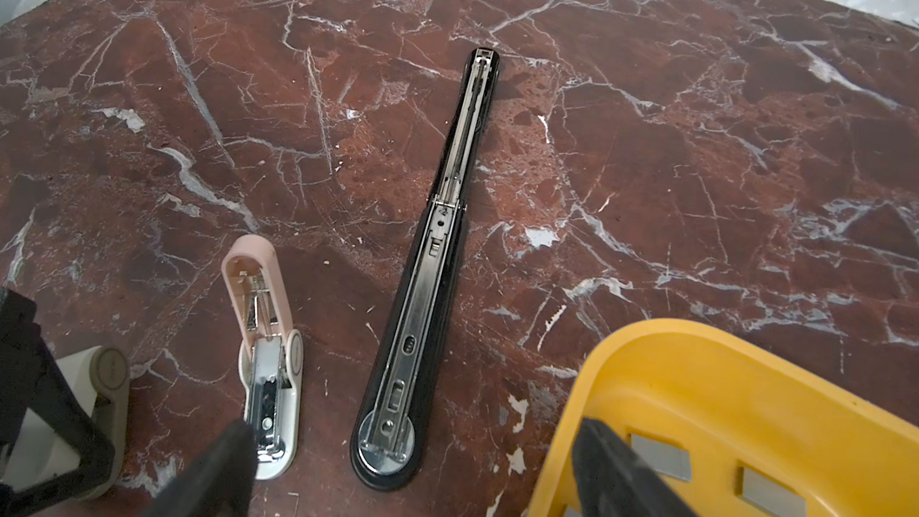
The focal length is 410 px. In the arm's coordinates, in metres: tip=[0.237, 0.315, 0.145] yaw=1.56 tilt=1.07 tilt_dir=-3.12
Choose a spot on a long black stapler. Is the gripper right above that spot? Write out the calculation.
Long black stapler: at (429, 272)
Where the gripper would land: (423, 473)
Error right in the image ≈ 0.006 m
Error up in the image ≈ 0.089 m
Image right, in the arm's axes = (cos(yaw), sin(yaw)) = (cos(1.56), sin(1.56)) = (0.011, 1.000)
Image up, in the arm's axes = (-sin(yaw), cos(yaw)) = (-1.000, 0.011)
Move = error right × image right + error up × image up = 0.006 × (0.011, 1.000) + 0.089 × (-1.000, 0.011) = (-0.089, 0.007) m
Goal = tip + move = (0.237, 0.315) + (-0.089, 0.007) = (0.148, 0.322) m
Length of the move = √((-0.089)² + 0.007²) = 0.089 m
Lined up (within 0.02 m)? 0.089 ≥ 0.02, so no
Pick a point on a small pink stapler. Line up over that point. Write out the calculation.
Small pink stapler: at (264, 347)
Where the gripper would land: (423, 473)
Error right in the image ≈ -0.084 m
Error up in the image ≈ 0.054 m
Image right, in the arm's axes = (cos(yaw), sin(yaw)) = (cos(1.56), sin(1.56)) = (0.011, 1.000)
Image up, in the arm's axes = (-sin(yaw), cos(yaw)) = (-1.000, 0.011)
Move = error right × image right + error up × image up = -0.084 × (0.011, 1.000) + 0.054 × (-1.000, 0.011) = (-0.055, -0.083) m
Goal = tip + move = (0.237, 0.315) + (-0.055, -0.083) = (0.182, 0.232) m
Length of the move = √((-0.055)² + (-0.083)²) = 0.100 m
Lined up already (within 0.02 m)? 0.100 ≥ 0.02, so no
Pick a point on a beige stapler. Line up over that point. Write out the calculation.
Beige stapler: at (103, 378)
Where the gripper would land: (423, 473)
Error right in the image ≈ -0.161 m
Error up in the image ≈ 0.039 m
Image right, in the arm's axes = (cos(yaw), sin(yaw)) = (cos(1.56), sin(1.56)) = (0.011, 1.000)
Image up, in the arm's axes = (-sin(yaw), cos(yaw)) = (-1.000, 0.011)
Move = error right × image right + error up × image up = -0.161 × (0.011, 1.000) + 0.039 × (-1.000, 0.011) = (-0.041, -0.161) m
Goal = tip + move = (0.237, 0.315) + (-0.041, -0.161) = (0.196, 0.154) m
Length of the move = √((-0.041)² + (-0.161)²) = 0.166 m
Lined up already (within 0.02 m)? 0.166 ≥ 0.02, so no
